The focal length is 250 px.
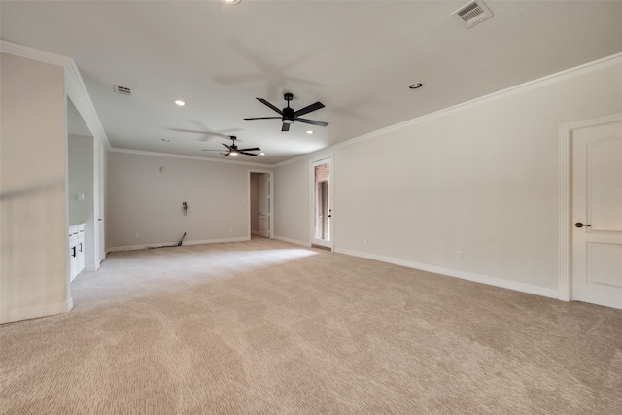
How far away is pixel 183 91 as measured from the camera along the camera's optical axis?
3.41m

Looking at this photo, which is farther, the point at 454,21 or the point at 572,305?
the point at 572,305

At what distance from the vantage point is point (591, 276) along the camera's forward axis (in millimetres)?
2854

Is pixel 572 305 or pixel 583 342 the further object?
pixel 572 305

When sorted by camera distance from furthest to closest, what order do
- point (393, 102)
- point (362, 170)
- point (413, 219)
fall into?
1. point (362, 170)
2. point (413, 219)
3. point (393, 102)

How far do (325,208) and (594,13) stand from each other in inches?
230

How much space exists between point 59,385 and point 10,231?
1.82 metres

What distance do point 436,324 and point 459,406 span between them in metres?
1.06

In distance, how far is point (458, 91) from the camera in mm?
3447

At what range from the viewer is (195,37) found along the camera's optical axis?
2336 mm

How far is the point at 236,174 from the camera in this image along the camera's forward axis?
27.7 ft

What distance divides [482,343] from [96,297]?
427 centimetres

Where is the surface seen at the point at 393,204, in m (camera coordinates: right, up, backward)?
(1.64, 0.06, -4.95)

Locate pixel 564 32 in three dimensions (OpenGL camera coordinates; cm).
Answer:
(236, 163, -231)

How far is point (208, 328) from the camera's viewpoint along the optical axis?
233 cm

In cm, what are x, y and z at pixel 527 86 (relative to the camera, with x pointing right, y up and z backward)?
(281, 158, -322)

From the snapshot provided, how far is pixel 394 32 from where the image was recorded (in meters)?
2.29

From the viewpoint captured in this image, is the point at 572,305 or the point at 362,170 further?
the point at 362,170

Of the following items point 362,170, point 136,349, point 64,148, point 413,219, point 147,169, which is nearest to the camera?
point 136,349

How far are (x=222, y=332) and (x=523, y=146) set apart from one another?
4.27 metres

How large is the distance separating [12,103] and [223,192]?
19.1 feet

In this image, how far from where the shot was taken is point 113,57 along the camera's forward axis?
266 cm

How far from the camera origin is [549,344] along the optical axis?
2055 millimetres
